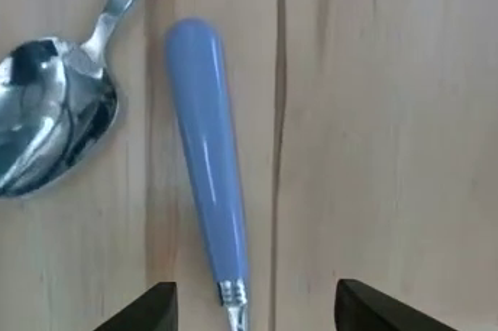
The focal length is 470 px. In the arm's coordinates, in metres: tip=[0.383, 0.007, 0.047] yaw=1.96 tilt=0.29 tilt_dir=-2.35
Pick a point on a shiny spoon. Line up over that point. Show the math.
Shiny spoon: at (39, 116)
Where the gripper would land: (272, 266)
Offset right in the image ≈ -0.072 m
Offset up in the image ≈ 0.049 m
Image right, in the arm's axes = (cos(yaw), sin(yaw)) = (cos(1.96), sin(1.96)) = (-0.379, 0.925)
Image up, in the arm's axes = (-sin(yaw), cos(yaw)) = (-0.925, -0.379)
Move = offset right · image right + offset up · image up = -0.072 · (-0.379, 0.925) + 0.049 · (-0.925, -0.379) = (-0.018, -0.085) m
Target = tip + move = (0.383, 0.007) + (-0.018, -0.085) = (0.365, -0.078) m
Length of the move = √((-0.018)² + (-0.085)²) = 0.087 m
Lined up to begin with (within 0.02 m)? 0.087 ≥ 0.02, so no
